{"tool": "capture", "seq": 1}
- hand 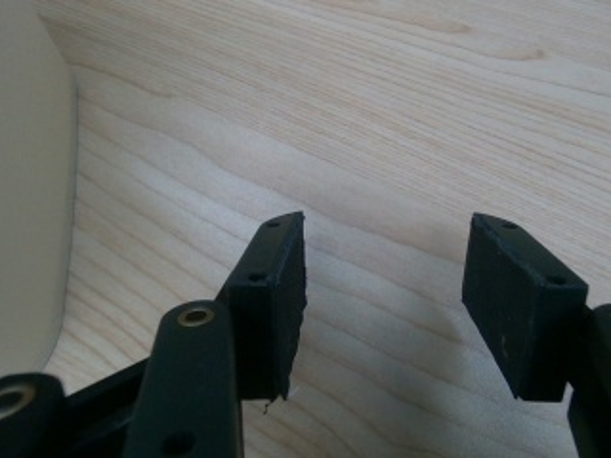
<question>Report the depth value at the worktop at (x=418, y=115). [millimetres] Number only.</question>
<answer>152</answer>
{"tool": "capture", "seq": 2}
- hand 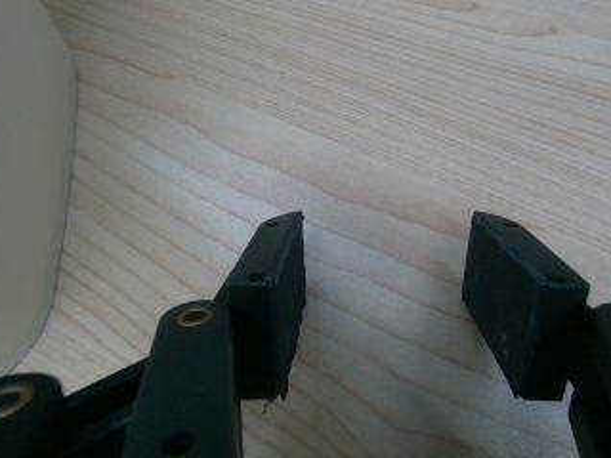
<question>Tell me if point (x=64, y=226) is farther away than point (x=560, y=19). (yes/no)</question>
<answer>no</answer>
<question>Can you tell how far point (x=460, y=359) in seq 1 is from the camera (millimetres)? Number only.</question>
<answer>109</answer>
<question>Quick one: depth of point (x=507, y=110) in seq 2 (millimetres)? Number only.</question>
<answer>139</answer>
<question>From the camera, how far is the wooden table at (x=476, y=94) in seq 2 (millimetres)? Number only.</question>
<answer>143</answer>
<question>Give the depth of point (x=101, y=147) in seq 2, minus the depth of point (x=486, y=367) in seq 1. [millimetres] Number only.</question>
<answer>39</answer>
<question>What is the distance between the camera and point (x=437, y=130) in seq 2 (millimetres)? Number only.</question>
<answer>136</answer>
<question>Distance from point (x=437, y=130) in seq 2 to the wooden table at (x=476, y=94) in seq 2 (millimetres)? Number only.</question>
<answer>23</answer>
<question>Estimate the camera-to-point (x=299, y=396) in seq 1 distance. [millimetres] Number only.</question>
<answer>108</answer>
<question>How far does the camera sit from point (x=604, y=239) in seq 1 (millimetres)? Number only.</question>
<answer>123</answer>
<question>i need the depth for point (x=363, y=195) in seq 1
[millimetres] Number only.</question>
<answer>137</answer>
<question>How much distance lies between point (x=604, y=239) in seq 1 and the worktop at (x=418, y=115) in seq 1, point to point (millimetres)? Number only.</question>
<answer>75</answer>
